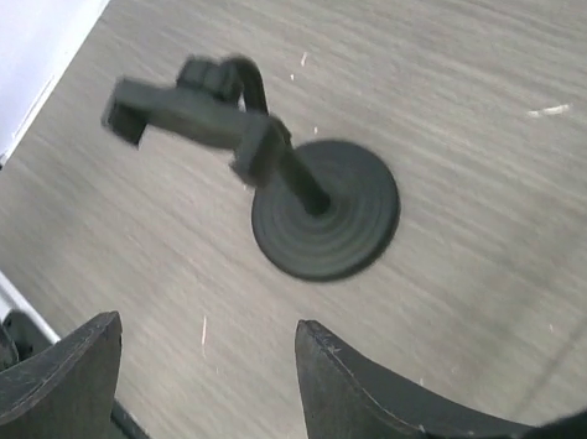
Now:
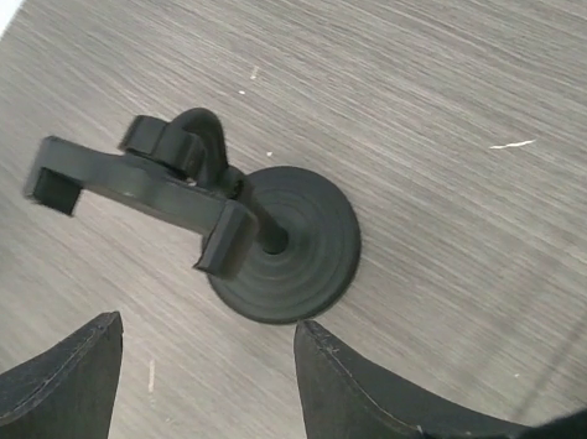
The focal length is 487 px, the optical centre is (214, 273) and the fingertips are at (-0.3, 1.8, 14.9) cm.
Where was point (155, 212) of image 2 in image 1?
[201, 131]
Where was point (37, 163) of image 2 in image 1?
[112, 100]
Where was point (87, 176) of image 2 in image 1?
[150, 105]
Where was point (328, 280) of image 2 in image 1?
[367, 240]
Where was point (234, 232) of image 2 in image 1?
[262, 137]
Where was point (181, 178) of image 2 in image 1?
[222, 101]
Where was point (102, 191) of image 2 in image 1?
[161, 118]
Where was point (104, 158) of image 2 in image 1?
[164, 92]
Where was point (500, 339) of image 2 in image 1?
[535, 293]
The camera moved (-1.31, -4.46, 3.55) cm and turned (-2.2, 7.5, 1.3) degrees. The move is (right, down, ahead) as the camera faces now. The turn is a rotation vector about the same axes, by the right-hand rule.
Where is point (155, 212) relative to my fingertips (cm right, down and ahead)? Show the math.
Match in image 1: (201, 131)
Lens distortion: small
Without the rotation = (201, 131) rotated by (2.2, -7.5, -1.3) degrees = (133, 110)
Disparity in y = 110 - 212 = -102 px
Pixels from centre = 110 - 273 = -163 px
Depth = (focal length * move down - pixels from centre * move ahead) / disparity = (487 * (-4.46) - (-163) * 3.55) / (-102) = (-2172.02 - (-578.65)) / (-102) = -1593.37 / (-102) = 15.6 cm
Right of the camera = (x - centre x) * depth / focal length = (155 - 214) * 15.6 / 487 = -1.9 cm
Down from the camera = (y - centre y) * depth / focal length = (212 - 273) * 15.6 / 487 = -2.0 cm
From the fingertips = (right, down, depth) - fingertips = (-1.9, -2.0, 15.6) - (-0.3, 1.8, 14.9) = (-1.6, -3.8, 0.7) cm
Between the fingers? no
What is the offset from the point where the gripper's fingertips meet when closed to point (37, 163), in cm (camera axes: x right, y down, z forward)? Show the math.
Match in image 1: (112, 100)
Lens distortion: small
Without the rotation = (112, 100) rotated by (2.2, -7.5, -1.3) degrees = (37, 75)
Disparity in y = 75 - 163 = -88 px
Pixels from centre = 75 - 273 = -198 px
Depth = (focal length * move down - pixels from centre * move ahead) / disparity = (487 * (-4.46) - (-198) * 3.55) / (-88) = (-2172.02 - (-702.9)) / (-88) = -1469.12 / (-88) = 16.7 cm
Right of the camera = (x - centre x) * depth / focal length = (37 - 214) * 16.7 / 487 = -6.1 cm
Down from the camera = (y - centre y) * depth / focal length = (163 - 273) * 16.7 / 487 = -3.8 cm
From the fingertips = (right, down, depth) - fingertips = (-6.1, -3.8, 16.7) - (-0.3, 1.8, 14.9) = (-5.8, -5.6, 1.8) cm
Between the fingers? no
